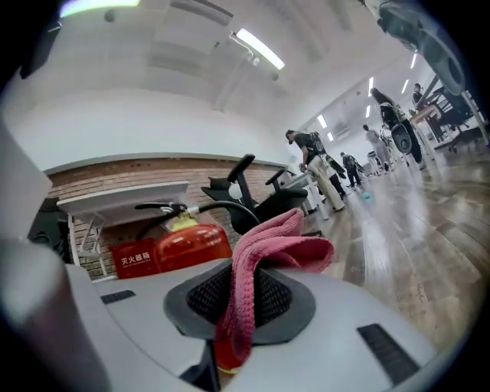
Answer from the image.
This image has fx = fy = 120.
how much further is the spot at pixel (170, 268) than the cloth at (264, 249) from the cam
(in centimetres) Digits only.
3.4

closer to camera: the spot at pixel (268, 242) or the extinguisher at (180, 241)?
spot at pixel (268, 242)

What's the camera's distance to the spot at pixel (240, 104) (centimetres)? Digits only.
238.8

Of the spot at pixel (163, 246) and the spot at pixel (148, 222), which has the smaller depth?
spot at pixel (163, 246)

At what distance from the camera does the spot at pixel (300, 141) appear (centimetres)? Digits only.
172.2

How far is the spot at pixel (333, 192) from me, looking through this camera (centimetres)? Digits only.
156.2

